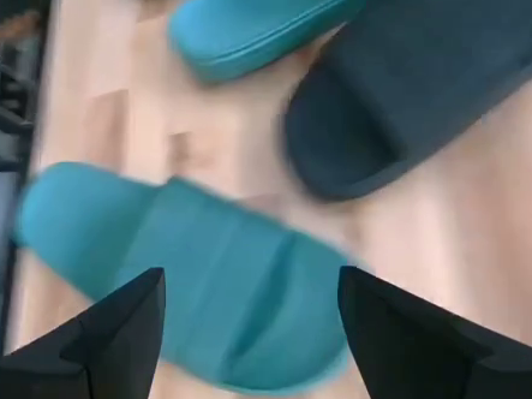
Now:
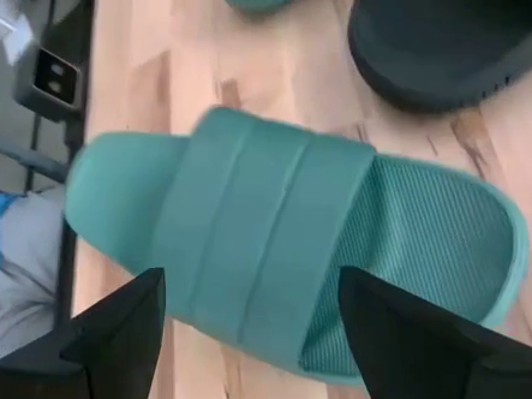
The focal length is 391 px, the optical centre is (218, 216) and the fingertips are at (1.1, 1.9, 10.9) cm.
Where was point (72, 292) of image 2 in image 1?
[15, 303]
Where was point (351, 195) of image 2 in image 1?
[267, 261]
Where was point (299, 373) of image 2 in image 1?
[218, 385]
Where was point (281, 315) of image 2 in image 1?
[211, 339]
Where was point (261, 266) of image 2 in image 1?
[201, 305]
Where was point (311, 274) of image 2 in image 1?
[236, 314]
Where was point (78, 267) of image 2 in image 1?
[27, 280]
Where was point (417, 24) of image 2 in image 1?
[328, 133]
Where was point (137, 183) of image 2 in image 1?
[94, 215]
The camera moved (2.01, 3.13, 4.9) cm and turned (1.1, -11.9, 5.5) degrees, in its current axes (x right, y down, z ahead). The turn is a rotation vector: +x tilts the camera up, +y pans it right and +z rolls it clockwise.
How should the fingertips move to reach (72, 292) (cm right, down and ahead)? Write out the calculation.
In image 1: (15, 303)
Lens distortion: small
Corrected for the turn = (15, 303) rotated by (-1.1, 11.9, -5.5) degrees = (117, 318)
Parallax in x = 117 - 72 = 45 px
Pixels from centre = 117 - 218 = -101 px
Depth = (focal length × move right - pixels from centre × move ahead) / parallax = (391 × 2.01 - (-101) × 4.9) / 45 = (785.91 - (-494.9)) / 45 = 1280.81 / 45 = 28.5 cm
Right of the camera = (x - centre x) × depth / focal length = (72 - 218) × 28.5 / 391 = -10.6 cm
Down from the camera = (y - centre y) × depth / focal length = (292 - 216) × 28.5 / 391 = 5.5 cm
Offset = (right, down, depth) - fingertips = (-10.6, 5.5, 28.5) - (1.1, 1.9, 10.9) = (-11.7, 3.6, 17.6) cm
Would closing now pinch that exact spot? no
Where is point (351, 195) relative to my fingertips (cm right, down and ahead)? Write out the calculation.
In image 1: (267, 261)
Lens distortion: small
Corrected for the turn = (267, 261) rotated by (-1.1, 11.9, -5.5) degrees = (358, 262)
Parallax in y = 262 - 195 = 67 px
Pixels from centre = 262 - 216 = 46 px
Depth = (focal length × move down - pixels from centre × move ahead) / parallax = (391 × 3.13 - 46 × 4.9) / 67 = (1223.83 - 225.4) / 67 = 998.43 / 67 = 14.9 cm
Right of the camera = (x - centre x) × depth / focal length = (351 - 218) × 14.9 / 391 = 5.1 cm
Down from the camera = (y - centre y) × depth / focal length = (195 - 216) × 14.9 / 391 = -0.8 cm
Offset = (right, down, depth) - fingertips = (5.1, -0.8, 14.9) - (1.1, 1.9, 10.9) = (4.0, -2.7, 4.0) cm
Would closing now pinch that exact spot? no
